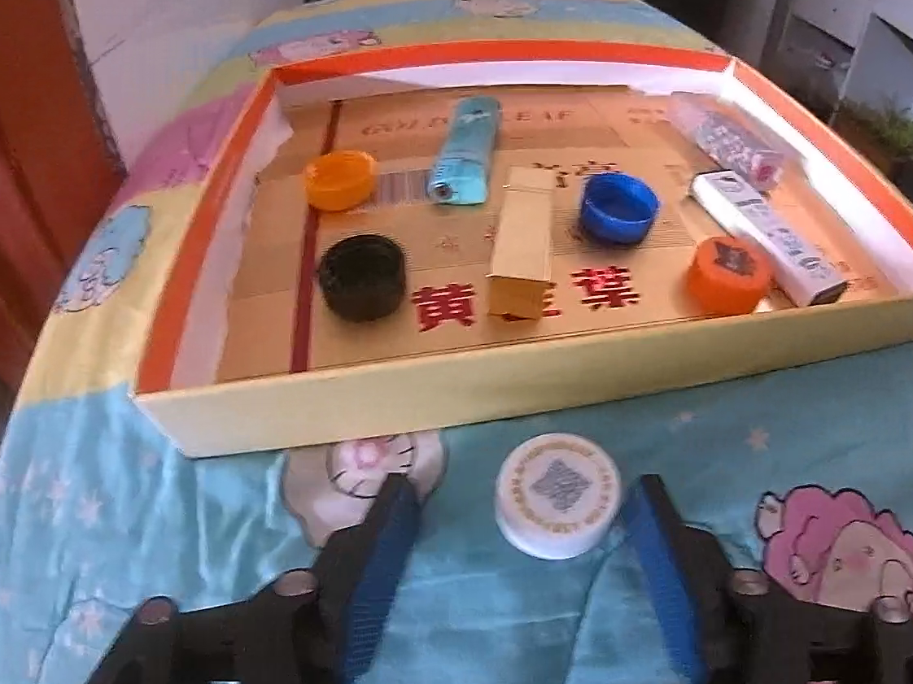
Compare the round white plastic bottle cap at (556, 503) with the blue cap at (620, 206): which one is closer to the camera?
The round white plastic bottle cap.
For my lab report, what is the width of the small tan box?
That'd be about 1.8 cm.
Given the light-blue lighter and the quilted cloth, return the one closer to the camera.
That's the quilted cloth.
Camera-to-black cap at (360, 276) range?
It's roughly 15.5 cm from the lens.
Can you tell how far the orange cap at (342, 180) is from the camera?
It's 18.3 cm away.
